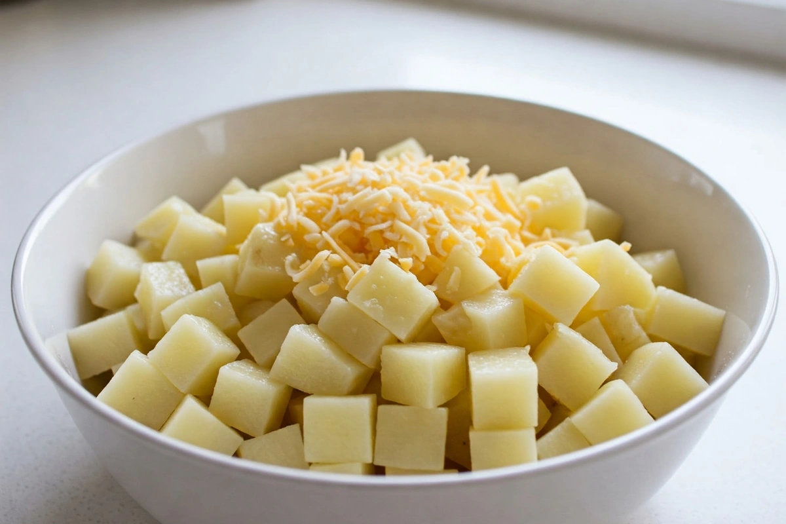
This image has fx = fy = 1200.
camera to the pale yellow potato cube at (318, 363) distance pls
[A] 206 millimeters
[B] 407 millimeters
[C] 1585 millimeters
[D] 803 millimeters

B

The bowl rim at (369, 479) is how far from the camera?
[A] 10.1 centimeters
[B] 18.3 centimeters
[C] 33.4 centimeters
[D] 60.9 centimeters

C

